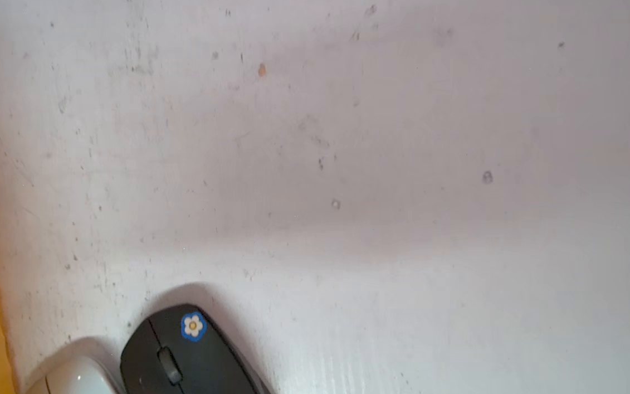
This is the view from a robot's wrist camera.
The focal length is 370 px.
Report the depth value at the point at (79, 317). (Unit: centimetres) Just the number.
Answer:
17.7
Tell me how far into the scene the point at (498, 18) sits, measured from the camera. (Unit: centimetres) Just the number.
Answer:
23.7
Tell me the distance between the camera and the point at (395, 320). (Unit: centimetres) Just the number.
Answer:
21.4
Of the two, the point at (143, 236) and the point at (513, 349), which is closest to the camera?
Answer:
point at (143, 236)
what is distance of the point at (574, 147) to the camera
(Unit: centimetres) Just the number.
Answer:
24.0
If you stretched a string from the point at (79, 317) straight to the point at (498, 18), how long would it be, in centimetres? Just the number.
Answer:
27.3
